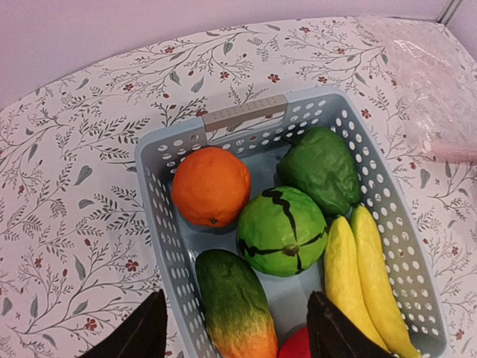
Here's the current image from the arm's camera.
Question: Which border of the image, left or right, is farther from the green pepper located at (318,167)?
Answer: left

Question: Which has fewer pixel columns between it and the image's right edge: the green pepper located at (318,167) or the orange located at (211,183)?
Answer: the green pepper

